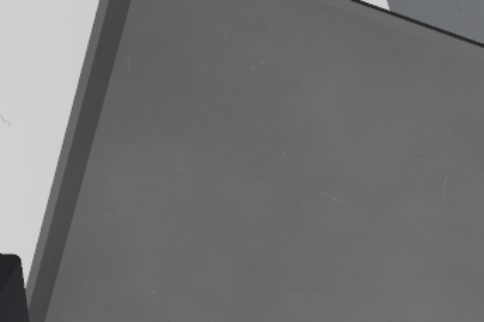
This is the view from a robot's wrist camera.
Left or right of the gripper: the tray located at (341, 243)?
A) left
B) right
B) right

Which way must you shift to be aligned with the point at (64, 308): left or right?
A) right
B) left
B) left

